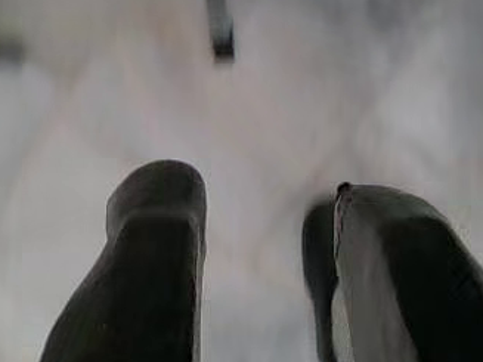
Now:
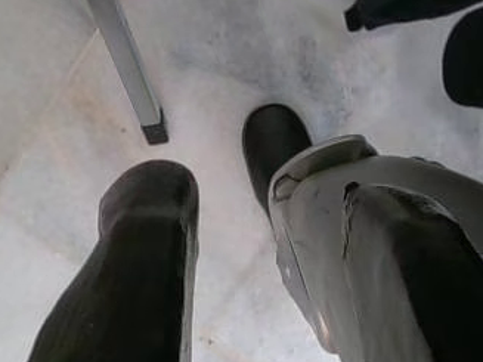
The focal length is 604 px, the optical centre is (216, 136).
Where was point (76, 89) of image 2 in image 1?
[151, 4]
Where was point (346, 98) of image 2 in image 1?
[409, 33]
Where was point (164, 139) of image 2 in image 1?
[231, 57]
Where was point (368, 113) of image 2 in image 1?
[430, 49]
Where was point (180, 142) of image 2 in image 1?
[246, 63]
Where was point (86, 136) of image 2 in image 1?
[156, 49]
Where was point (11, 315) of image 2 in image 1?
[62, 219]
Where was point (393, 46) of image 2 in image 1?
out of view
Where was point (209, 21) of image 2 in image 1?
out of view
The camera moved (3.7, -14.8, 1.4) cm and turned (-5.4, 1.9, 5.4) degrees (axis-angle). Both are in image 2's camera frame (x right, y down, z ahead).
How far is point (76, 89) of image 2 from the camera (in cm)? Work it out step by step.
Match in image 1: (151, 4)
Lens distortion: small
Corrected for the turn = (151, 4) rotated by (5.4, -1.9, -5.4) degrees = (114, -50)
Parallax in y = -50 - 89 = -139 px
Pixels from centre = -50 - 136 = -186 px
Depth = (focal length · move down - pixels from centre · move ahead) / parallax = (604 · (-14.8) - (-186) · 1.4) / (-139) = (-8939.2 - (-260.4)) / (-139) = -8678.8 / (-139) = 62.4 cm
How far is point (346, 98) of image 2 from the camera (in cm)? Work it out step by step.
Match in image 1: (409, 33)
Lens distortion: small
Corrected for the turn = (409, 33) rotated by (5.4, -1.9, -5.4) degrees = (378, -42)
Parallax in y = -42 - 98 = -140 px
Pixels from centre = -42 - 136 = -178 px
Depth = (focal length · move down - pixels from centre · move ahead) / parallax = (604 · (-14.8) - (-178) · 1.4) / (-140) = (-8939.2 - (-249.2)) / (-140) = -8690 / (-140) = 62.1 cm
